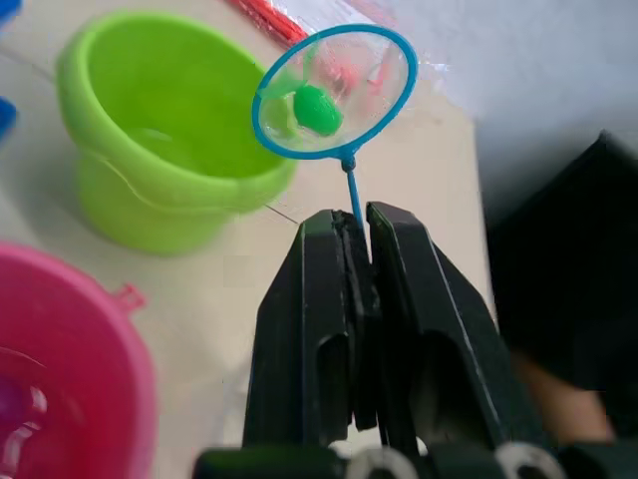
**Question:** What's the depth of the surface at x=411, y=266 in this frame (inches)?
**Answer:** 2.6 inches

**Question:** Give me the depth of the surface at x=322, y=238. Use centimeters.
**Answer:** 7.3 centimeters

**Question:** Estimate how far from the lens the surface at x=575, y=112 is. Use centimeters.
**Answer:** 71.3 centimeters

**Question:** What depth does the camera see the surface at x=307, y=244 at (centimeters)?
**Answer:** 7.1 centimeters

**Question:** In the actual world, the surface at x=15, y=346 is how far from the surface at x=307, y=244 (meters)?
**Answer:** 0.155 meters

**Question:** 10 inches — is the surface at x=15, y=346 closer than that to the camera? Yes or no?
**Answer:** yes

